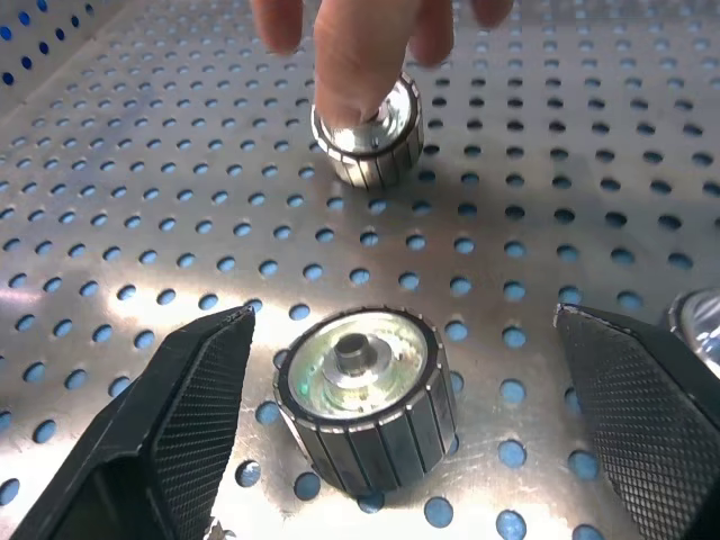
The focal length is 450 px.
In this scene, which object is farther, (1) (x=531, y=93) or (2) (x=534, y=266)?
(1) (x=531, y=93)

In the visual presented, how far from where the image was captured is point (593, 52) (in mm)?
215

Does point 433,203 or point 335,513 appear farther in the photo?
point 433,203

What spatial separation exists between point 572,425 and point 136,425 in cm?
10.0

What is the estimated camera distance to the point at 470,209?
0.526ft

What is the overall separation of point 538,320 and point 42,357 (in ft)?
0.517

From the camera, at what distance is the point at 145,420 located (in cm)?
6.1

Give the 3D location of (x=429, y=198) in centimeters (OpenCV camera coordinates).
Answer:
(2.9, -2.5, 16.7)

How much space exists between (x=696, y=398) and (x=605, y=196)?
4.36 inches

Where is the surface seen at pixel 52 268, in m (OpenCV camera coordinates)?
(-0.116, 0.001, 0.171)

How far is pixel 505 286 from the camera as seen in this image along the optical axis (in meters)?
0.139

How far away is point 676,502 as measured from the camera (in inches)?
2.54

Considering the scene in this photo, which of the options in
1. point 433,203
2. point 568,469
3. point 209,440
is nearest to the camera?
point 209,440

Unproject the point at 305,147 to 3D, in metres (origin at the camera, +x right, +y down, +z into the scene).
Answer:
(-0.020, -0.052, 0.196)

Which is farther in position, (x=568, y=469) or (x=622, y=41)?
(x=622, y=41)

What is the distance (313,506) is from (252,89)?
201 mm

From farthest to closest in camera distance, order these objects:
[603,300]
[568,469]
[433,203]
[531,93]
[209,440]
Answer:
[531,93] → [433,203] → [603,300] → [568,469] → [209,440]

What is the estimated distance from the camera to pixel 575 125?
0.598 ft

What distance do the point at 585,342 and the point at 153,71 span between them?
0.271m

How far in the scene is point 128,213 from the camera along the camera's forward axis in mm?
186

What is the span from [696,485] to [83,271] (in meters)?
0.186

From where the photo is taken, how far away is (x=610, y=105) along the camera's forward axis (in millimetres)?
188

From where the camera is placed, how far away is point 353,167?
163 mm
